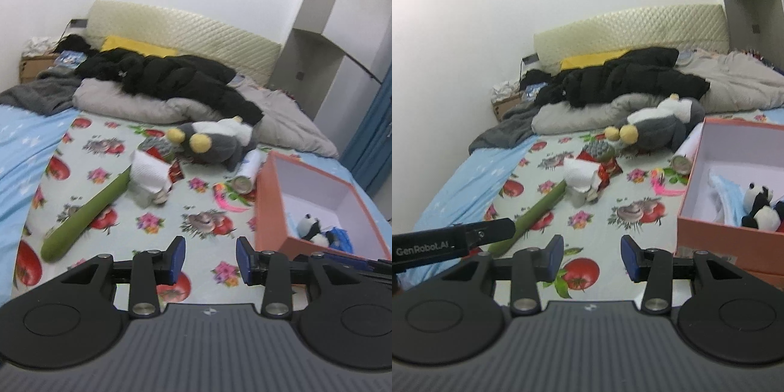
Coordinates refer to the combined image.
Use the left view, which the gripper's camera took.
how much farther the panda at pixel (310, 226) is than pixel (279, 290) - 0.415 metres
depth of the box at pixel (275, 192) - 0.459 metres
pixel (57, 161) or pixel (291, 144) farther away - Pixel (291, 144)
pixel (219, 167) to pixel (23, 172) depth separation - 0.257 metres
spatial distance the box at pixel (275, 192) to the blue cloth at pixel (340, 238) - 0.219 metres
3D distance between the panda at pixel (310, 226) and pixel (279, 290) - 0.482 metres
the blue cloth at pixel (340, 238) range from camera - 0.468 metres
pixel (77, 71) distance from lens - 0.887 metres
